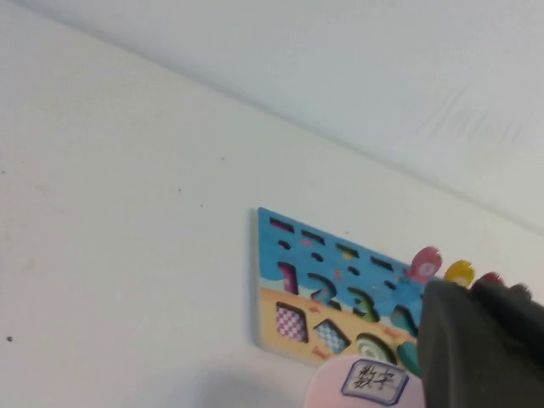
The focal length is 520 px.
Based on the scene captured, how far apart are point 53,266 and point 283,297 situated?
0.539 feet

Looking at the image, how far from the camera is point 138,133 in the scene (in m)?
0.540

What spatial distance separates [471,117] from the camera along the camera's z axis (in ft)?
2.655

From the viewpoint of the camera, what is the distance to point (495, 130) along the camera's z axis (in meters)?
0.820

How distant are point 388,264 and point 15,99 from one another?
0.390 meters

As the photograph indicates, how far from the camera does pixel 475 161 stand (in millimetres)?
849

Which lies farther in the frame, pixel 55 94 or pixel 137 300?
pixel 55 94

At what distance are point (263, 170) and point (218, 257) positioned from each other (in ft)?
0.689

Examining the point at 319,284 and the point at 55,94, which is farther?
the point at 55,94

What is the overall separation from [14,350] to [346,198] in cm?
43.9

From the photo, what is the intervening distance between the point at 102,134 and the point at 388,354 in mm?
328

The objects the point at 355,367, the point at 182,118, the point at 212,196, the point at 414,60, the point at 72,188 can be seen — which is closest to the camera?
the point at 355,367

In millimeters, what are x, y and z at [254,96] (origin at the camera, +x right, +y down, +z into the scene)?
(-28, -171, 787)

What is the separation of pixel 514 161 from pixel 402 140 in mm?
189

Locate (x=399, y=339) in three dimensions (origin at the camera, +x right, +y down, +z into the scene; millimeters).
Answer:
(100, 104, 414)

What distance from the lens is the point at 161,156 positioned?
1.688 ft

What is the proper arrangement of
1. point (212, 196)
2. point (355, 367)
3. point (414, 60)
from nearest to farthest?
point (355, 367) → point (212, 196) → point (414, 60)

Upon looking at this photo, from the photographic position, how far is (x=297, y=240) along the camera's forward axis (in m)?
0.480

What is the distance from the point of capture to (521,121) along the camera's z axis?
2.661 ft

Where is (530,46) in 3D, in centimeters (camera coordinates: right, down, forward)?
(37.1, -23.5, 75.2)

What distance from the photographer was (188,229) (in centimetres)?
42.5

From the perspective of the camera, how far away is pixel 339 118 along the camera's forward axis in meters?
0.810

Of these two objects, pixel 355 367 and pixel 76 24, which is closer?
pixel 355 367
